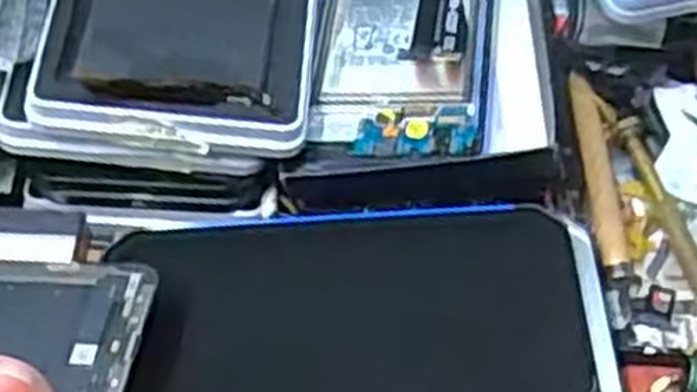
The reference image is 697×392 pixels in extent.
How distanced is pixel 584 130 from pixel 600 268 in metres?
0.072

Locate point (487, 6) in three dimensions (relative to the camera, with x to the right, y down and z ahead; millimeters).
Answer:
(55, -75, 422)

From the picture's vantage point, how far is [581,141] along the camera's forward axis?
0.441 m

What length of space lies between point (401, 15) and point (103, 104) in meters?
0.124

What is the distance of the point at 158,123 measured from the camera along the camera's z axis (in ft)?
1.244

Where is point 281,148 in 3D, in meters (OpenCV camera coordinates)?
(-0.024, -0.017, 0.387)

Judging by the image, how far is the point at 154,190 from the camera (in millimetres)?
418

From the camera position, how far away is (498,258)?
0.393 metres

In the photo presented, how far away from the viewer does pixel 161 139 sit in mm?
382

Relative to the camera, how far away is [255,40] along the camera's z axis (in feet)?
1.342

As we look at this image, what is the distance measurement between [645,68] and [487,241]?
112 millimetres

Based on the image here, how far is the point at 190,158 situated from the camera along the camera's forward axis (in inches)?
15.30

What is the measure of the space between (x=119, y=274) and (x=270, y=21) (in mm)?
116

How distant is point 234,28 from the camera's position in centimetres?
41.2

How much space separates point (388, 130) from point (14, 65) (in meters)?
0.138

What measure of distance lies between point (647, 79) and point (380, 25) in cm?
11.6

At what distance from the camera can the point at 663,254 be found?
41.4 centimetres

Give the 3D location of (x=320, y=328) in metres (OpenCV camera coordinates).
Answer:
(-0.010, 0.049, 0.391)
